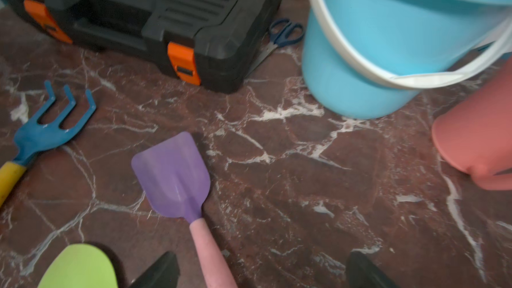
Operator: distance camera the black case located at column 157, row 19
Robot: about 24.8 cm
Operator: How far away along the pointing direction is the scissors located at column 285, row 34 from the gripper fingertips?
Robot: about 34.1 cm
Operator: Would the gripper have to move left or right to meet the black case located at column 157, row 19?
Robot: left
Operator: Is the scissors located at column 285, row 34 on the left or right of the gripper as seen in the photo?
Robot: right
Operator: To center the gripper on the green shovel located at column 73, row 282, go left or right?
Robot: left
Operator: Operator question: is the purple scoop located at column 172, row 175 to the gripper's left in this view? True or false?
Robot: true
Operator: In gripper-forward terms, how far away is the green shovel located at column 73, row 282 from the tips?
Robot: about 5.2 cm
Operator: Ignoring left-right and up-down, how far ahead of the fingers along the gripper's axis is the purple scoop located at column 172, row 175?
Robot: about 13.5 cm
